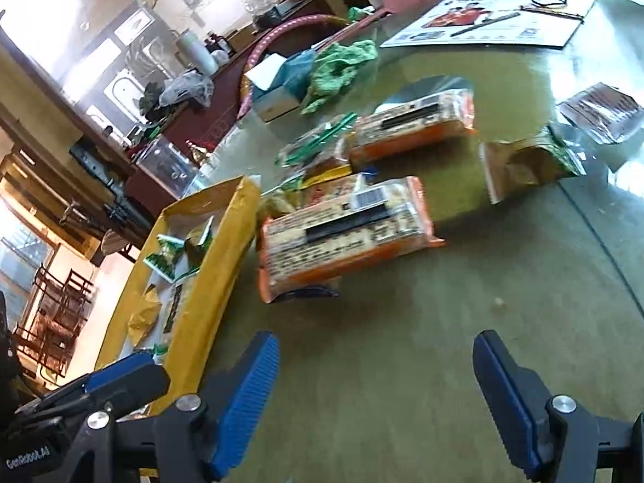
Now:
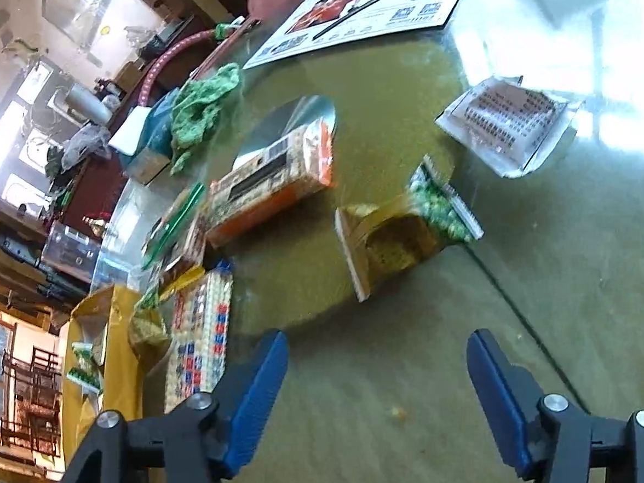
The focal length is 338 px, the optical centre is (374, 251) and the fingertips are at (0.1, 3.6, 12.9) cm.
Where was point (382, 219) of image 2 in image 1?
[520, 147]
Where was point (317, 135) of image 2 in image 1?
[463, 99]
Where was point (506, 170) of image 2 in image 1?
[603, 141]
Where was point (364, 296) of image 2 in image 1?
[497, 200]
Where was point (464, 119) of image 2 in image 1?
[576, 107]
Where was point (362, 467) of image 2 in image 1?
[456, 352]
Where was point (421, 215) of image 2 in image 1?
[548, 150]
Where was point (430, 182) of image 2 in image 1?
[552, 136]
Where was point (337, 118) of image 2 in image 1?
[474, 93]
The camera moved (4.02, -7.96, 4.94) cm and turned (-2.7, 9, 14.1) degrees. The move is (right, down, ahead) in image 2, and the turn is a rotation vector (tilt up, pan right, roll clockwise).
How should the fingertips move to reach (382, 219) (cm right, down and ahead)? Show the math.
Same point in image 1: (520, 147)
Lens distortion: too large to triangulate
Estimated depth: about 15.6 cm
Right of the camera = (x - centre x) * depth / focal length = (382 - 374) * 15.6 / 338 = 0.4 cm
Down from the camera = (y - centre y) * depth / focal length = (219 - 251) * 15.6 / 338 = -1.5 cm
Offset = (right, down, depth) - fingertips = (0.4, -1.5, 15.6) - (0.1, 3.6, 12.9) = (0.3, -5.1, 2.7) cm
If I closed now, would that point be between the fingertips? no
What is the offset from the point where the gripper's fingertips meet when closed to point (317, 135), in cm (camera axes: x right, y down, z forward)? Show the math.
Same point in image 1: (463, 99)
Lens distortion: too large to triangulate
Estimated depth: about 22.6 cm
Right of the camera: about -4.0 cm
Down from the camera: about -8.2 cm
Offset = (right, down, depth) - fingertips = (-4.0, -8.2, 22.6) - (0.1, 3.6, 12.9) = (-4.1, -11.8, 9.7) cm
If I closed now, would that point be between the fingertips? no
